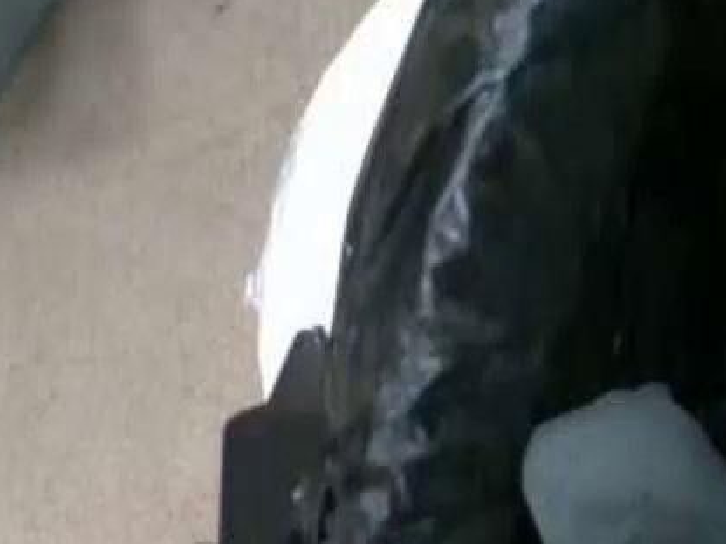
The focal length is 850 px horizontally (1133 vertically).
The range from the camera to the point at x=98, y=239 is 54.2 centimeters.
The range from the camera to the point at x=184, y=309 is 51.0 centimeters.
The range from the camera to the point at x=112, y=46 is 61.6 centimeters.
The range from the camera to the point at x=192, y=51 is 60.3 centimeters.
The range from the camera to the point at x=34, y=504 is 46.5 centimeters.
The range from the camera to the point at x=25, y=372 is 50.4 centimeters.
